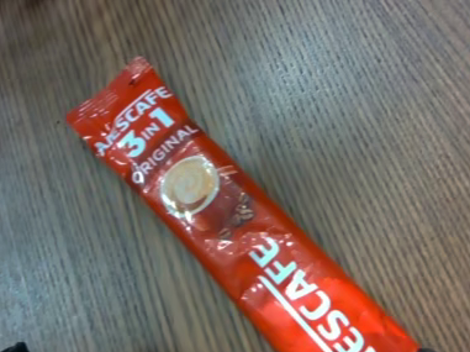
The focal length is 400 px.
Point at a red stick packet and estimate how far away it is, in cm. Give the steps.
Pixel: (346, 347)
Edges: (227, 292), (298, 228)
Size in the image = sqrt((298 - 227)^2 + (292 - 228)^2) = 96 px
Real size ≈ 2.8 cm
Depth = focal length * real size / size in the image = 400 * 2.8 / 96 = 11.7 cm
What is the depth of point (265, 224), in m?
0.117
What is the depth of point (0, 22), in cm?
16.4
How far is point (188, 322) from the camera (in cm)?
12.1
